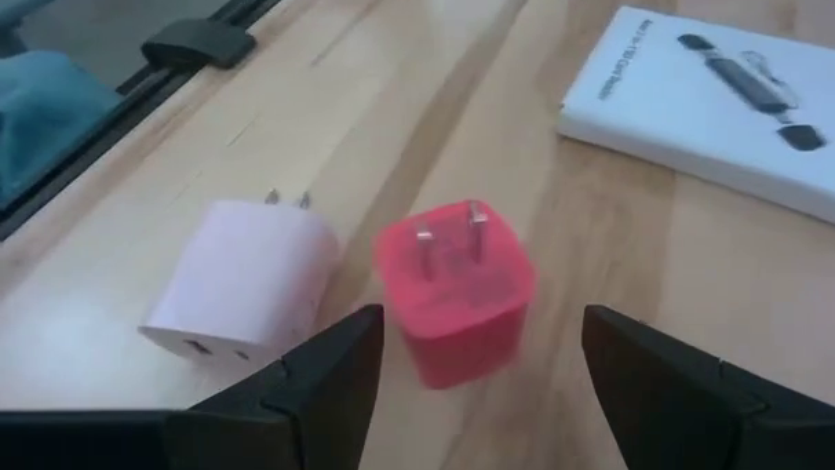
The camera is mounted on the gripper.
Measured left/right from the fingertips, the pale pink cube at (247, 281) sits 0.06 meters left.
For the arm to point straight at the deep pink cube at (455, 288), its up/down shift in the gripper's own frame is 0.01 meters up.
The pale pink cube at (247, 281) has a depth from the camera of 0.12 meters.
